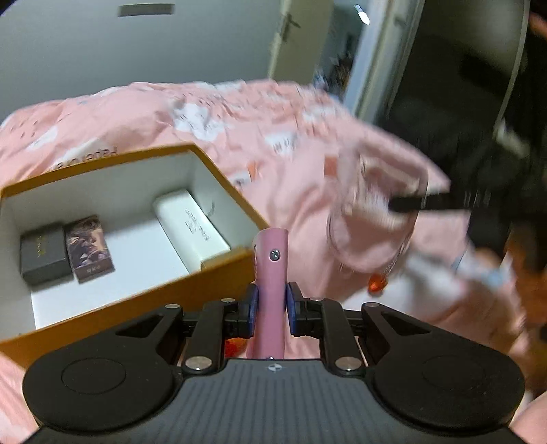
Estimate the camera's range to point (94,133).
The scene depth at point (94,133) is 42.4 cm.
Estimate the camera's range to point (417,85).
The scene depth at point (417,85) is 156.3 cm.
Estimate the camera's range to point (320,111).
The scene depth at point (320,111) is 80.4 cm.
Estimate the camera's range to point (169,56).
The scene depth at point (169,56) is 147.4 cm.
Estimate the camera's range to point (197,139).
The scene depth at point (197,139) is 53.9 cm.
